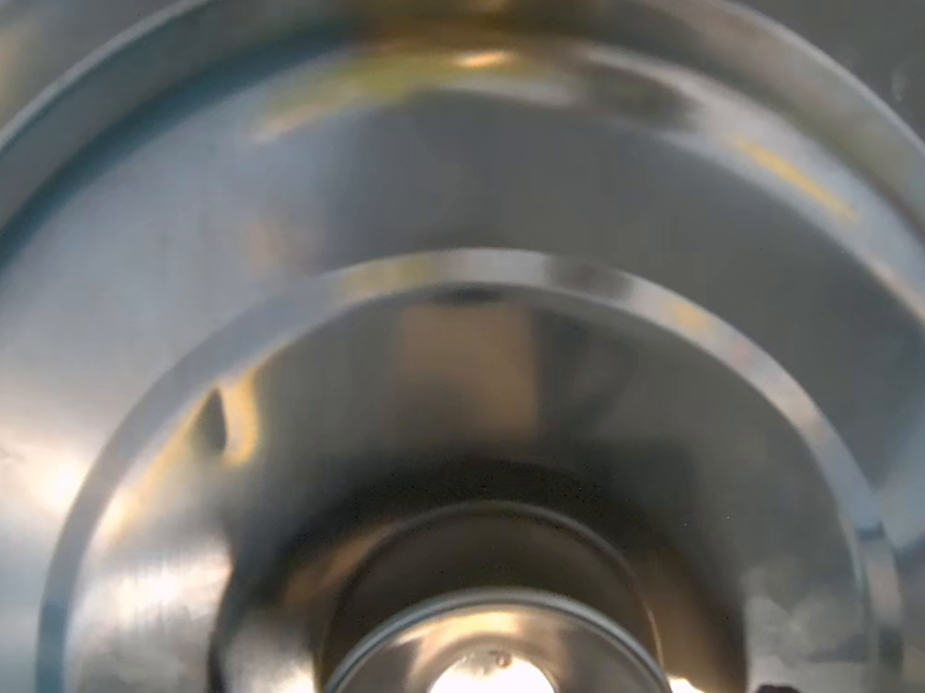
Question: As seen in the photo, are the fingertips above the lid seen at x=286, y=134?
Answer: no

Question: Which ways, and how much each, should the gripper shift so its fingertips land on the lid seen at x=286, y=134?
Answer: left: 3.3 cm, then up: 6.9 cm, then forward: 3.8 cm

